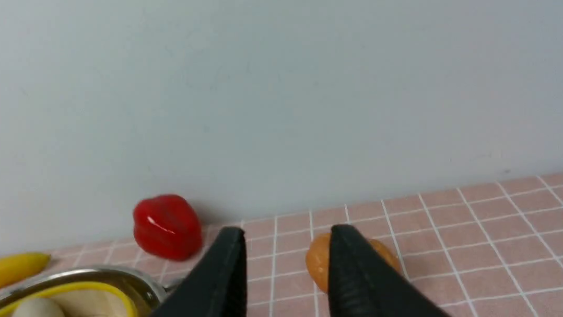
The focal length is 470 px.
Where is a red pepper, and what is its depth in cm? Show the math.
Pixel: (168, 227)
Edges: (134, 229), (200, 226)
Apparent size = √((200 − 134)² + (229 − 226)²) = 66 px
True size ≈ 7.9 cm
Distance from the camera = focal length × true size / apparent size = 470 × 7.9 / 66 = 56.3 cm
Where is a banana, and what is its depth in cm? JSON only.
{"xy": [3, 276], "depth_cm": 58.7}
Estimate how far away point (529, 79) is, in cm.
50.7
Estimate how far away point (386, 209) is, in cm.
55.6
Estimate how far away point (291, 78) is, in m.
0.527
